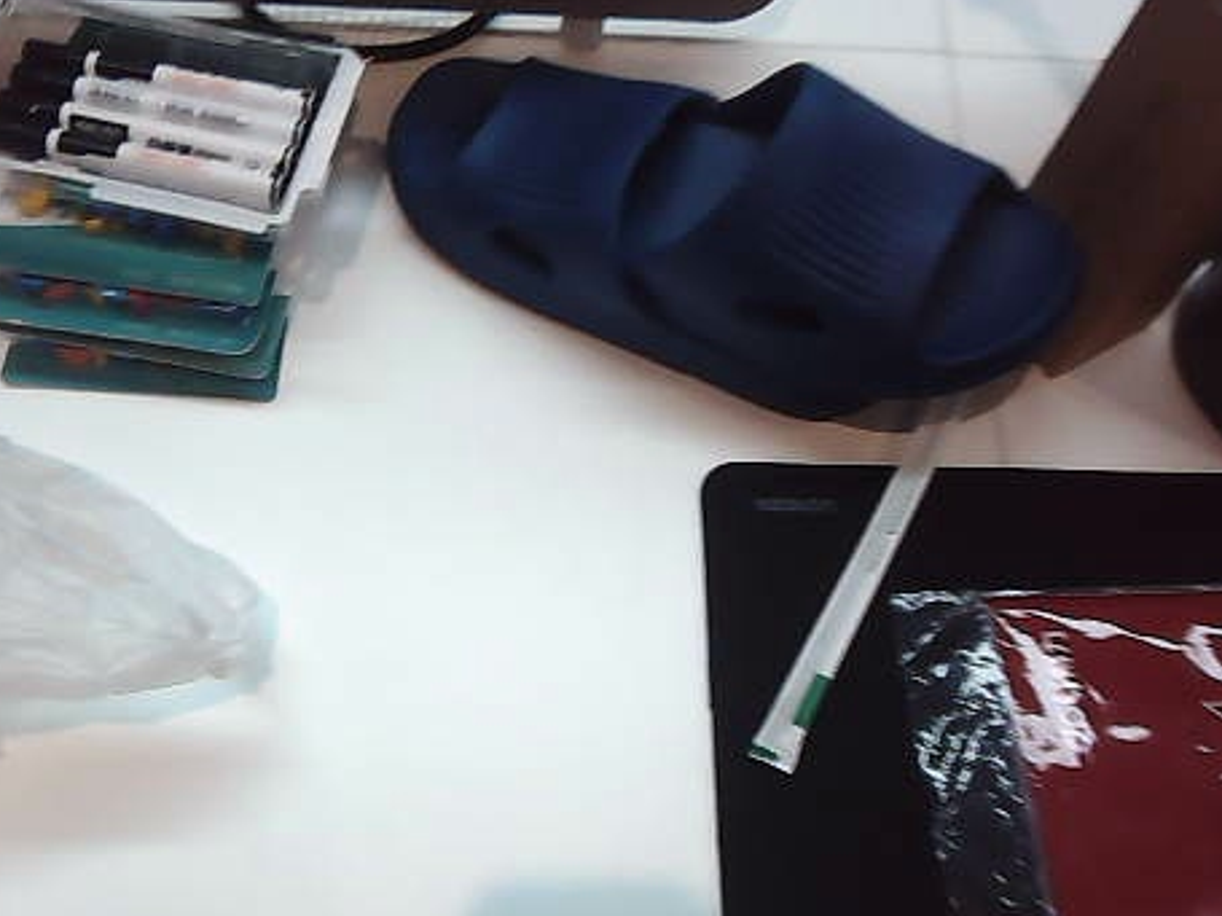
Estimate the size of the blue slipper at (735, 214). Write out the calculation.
Actual size ~ 32.5 cm
Edges: (418, 81), (1039, 343)
Size in the image = sqrt((1039 - 418)**2 + (343 - 81)**2) = 674 px
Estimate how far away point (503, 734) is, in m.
0.52
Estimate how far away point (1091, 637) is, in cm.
53.4
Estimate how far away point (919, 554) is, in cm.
54.8
